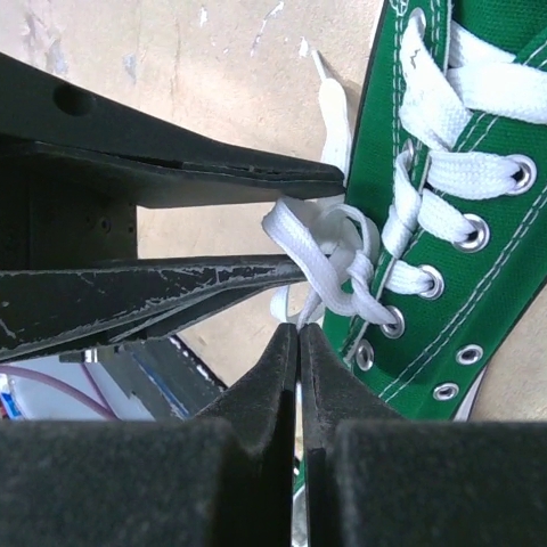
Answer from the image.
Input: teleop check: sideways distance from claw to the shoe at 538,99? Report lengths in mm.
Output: Right 51 millimetres
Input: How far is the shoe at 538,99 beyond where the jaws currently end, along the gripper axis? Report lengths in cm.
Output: Roughly 1.2 centimetres
